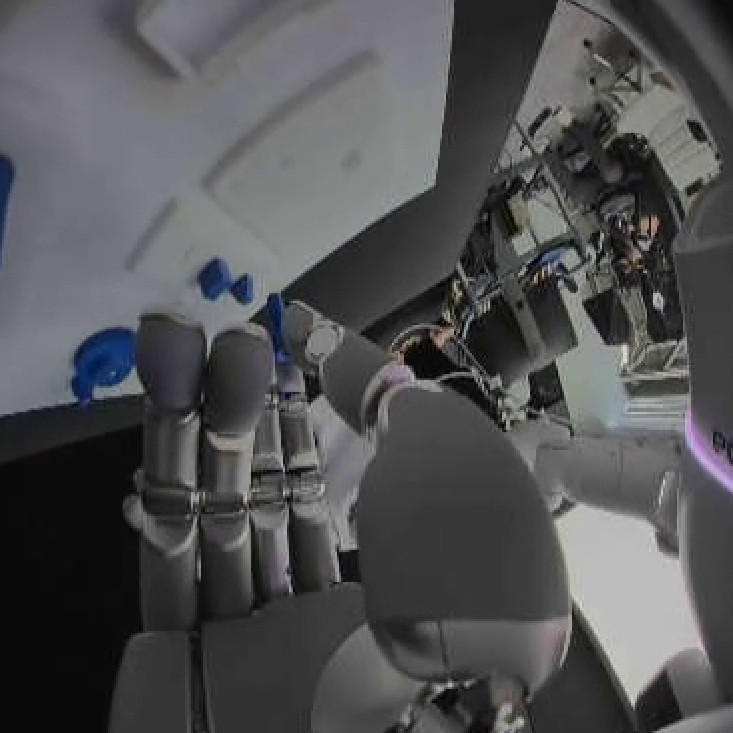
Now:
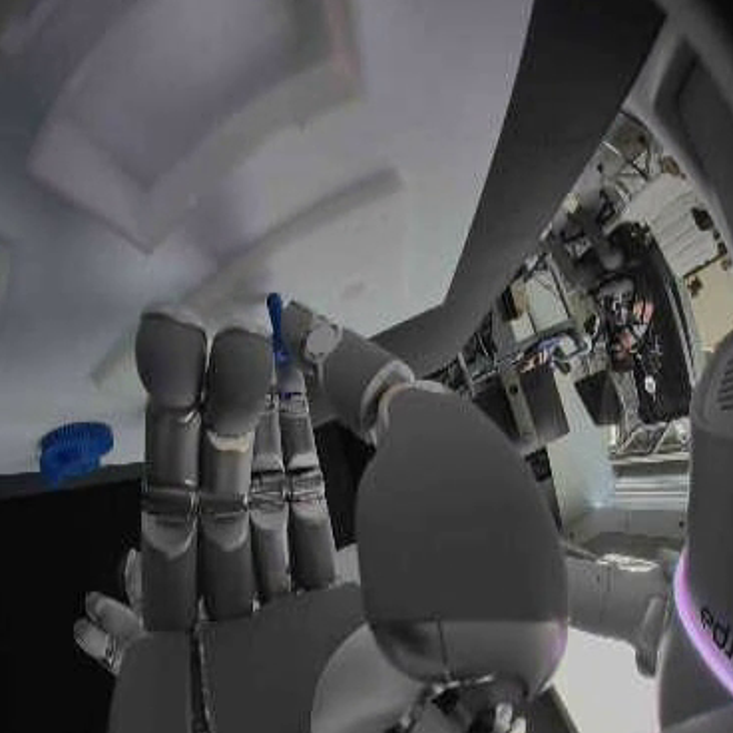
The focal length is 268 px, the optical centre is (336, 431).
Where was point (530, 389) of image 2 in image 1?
[536, 303]
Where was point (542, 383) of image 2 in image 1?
[548, 296]
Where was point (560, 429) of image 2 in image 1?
[569, 342]
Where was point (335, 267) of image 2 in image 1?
[333, 141]
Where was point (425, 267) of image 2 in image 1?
[411, 145]
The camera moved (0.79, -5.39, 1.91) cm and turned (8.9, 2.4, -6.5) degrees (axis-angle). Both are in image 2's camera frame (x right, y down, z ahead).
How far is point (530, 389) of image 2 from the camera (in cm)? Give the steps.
Same point in image 1: (536, 303)
Lens distortion: too large to triangulate
Depth by eye: about 109.4 cm
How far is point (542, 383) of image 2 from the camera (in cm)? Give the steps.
Same point in image 1: (548, 296)
Lens distortion: too large to triangulate
Depth by eye: about 105.9 cm
